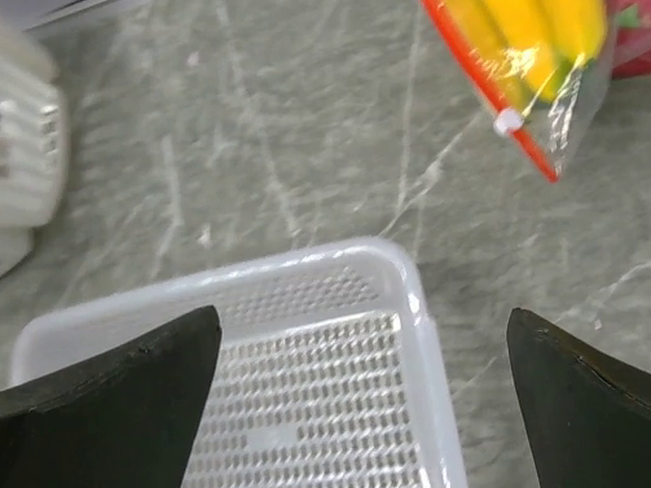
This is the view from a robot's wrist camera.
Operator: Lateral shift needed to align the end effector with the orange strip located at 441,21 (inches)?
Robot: Close to 1.8 in to the right.
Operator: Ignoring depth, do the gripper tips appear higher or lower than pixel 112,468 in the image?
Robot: In the image, the gripper tips appear higher than pixel 112,468.
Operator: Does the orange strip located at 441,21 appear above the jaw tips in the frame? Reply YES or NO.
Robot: YES.
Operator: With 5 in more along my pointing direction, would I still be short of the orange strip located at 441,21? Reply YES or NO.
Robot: YES
